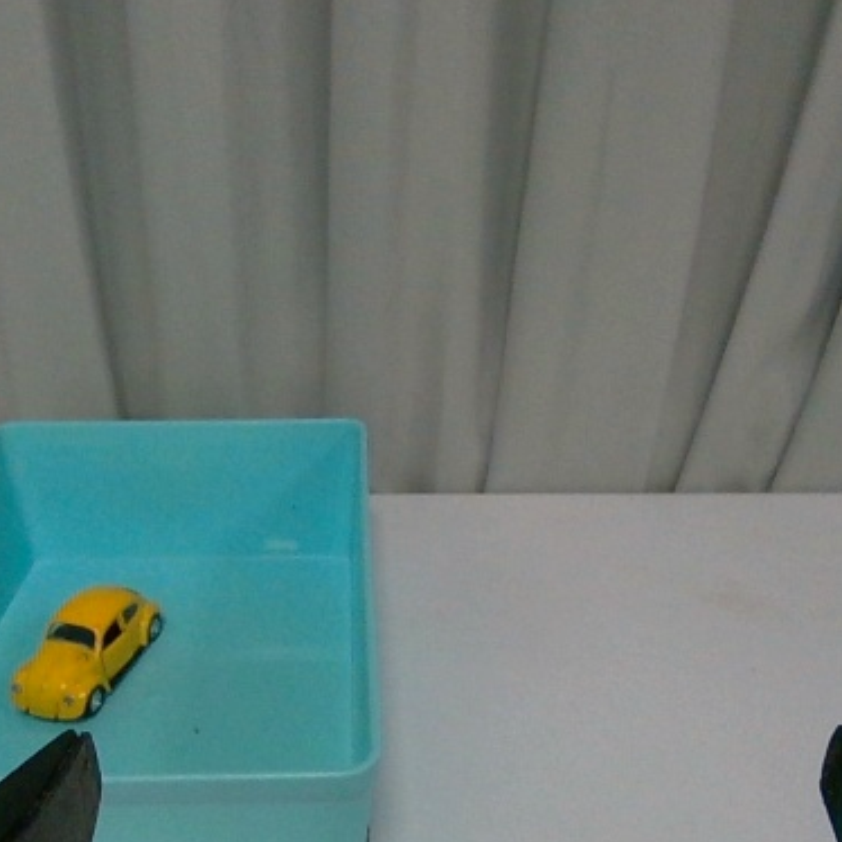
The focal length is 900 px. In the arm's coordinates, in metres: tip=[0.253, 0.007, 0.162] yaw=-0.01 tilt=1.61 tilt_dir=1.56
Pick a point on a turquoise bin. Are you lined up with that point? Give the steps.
Turquoise bin: pixel (325, 784)
Going straight down, the gripper lands: below the image
Error right in the image ≈ -0.019 m
Error up in the image ≈ 0.148 m
Image right, in the arm's axes = (cos(yaw), sin(yaw)) = (cos(-0.01), sin(-0.01)) = (1.000, -0.010)
Image up, in the arm's axes = (-sin(yaw), cos(yaw)) = (0.010, 1.000)
Move = error right · image right + error up · image up = -0.019 · (1.000, -0.010) + 0.148 · (0.010, 1.000) = (-0.018, 0.148) m
Target = tip + move = (0.253, 0.007) + (-0.018, 0.148) = (0.235, 0.155) m
Length of the move = √((-0.018)² + 0.148²) = 0.149 m
Lined up (within 0.02 m)? 0.149 ≥ 0.02, so no
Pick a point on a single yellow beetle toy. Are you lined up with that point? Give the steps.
Single yellow beetle toy: pixel (86, 649)
Going straight down, the gripper lands: below the image
Error right in the image ≈ -0.149 m
Error up in the image ≈ 0.308 m
Image right, in the arm's axes = (cos(yaw), sin(yaw)) = (cos(-0.01), sin(-0.01)) = (1.000, -0.010)
Image up, in the arm's axes = (-sin(yaw), cos(yaw)) = (0.010, 1.000)
Move = error right · image right + error up · image up = -0.149 · (1.000, -0.010) + 0.308 · (0.010, 1.000) = (-0.146, 0.309) m
Target = tip + move = (0.253, 0.007) + (-0.146, 0.309) = (0.107, 0.316) m
Length of the move = √((-0.146)² + 0.309²) = 0.342 m
Lined up (within 0.02 m)? 0.342 ≥ 0.02, so no
